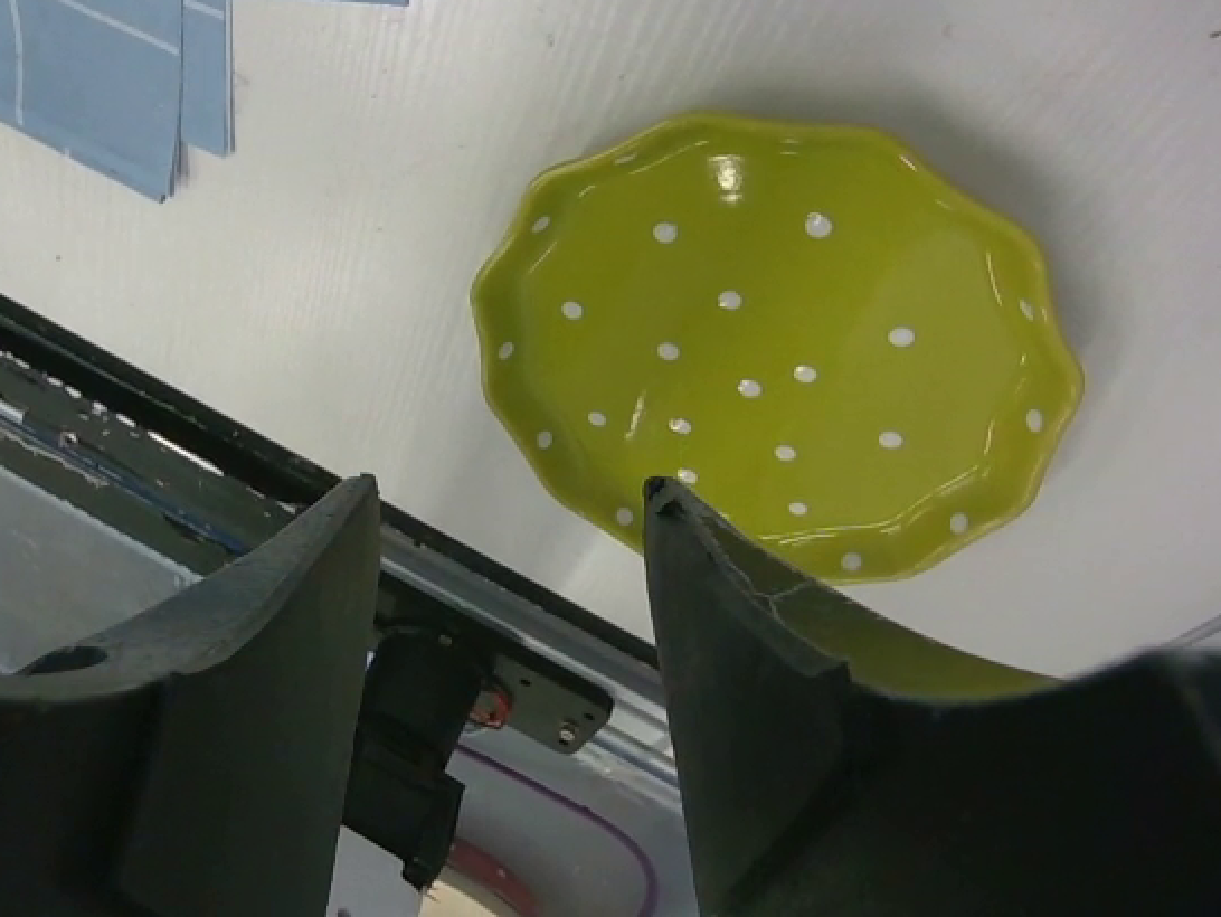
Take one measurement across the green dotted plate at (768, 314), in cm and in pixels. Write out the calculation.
True span ≈ 19.0 cm
Edge pixels: (475, 289), (1079, 394)
Apparent span = √((1079 - 475)² + (394 - 289)²) = 613 px
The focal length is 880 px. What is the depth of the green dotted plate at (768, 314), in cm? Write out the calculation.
Distance from the camera = focal length · true span / apparent span = 880 · 19.0 / 613 = 27.3 cm
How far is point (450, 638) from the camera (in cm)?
47.2
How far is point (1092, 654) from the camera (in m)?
0.342
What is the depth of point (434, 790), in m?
0.398
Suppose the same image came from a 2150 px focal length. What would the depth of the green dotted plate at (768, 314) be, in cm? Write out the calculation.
Distance from the camera = focal length · true span / apparent span = 2150 · 19.0 / 613 = 66.6 cm
